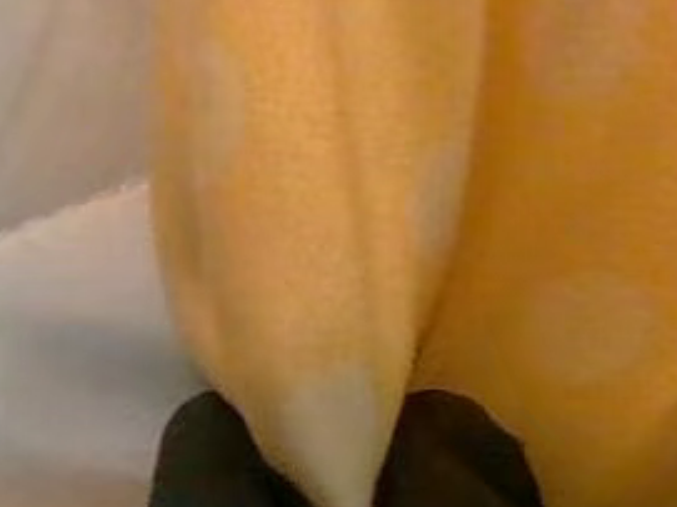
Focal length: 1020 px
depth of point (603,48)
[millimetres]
75 mm
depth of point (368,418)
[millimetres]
64 mm
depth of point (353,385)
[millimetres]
64 mm
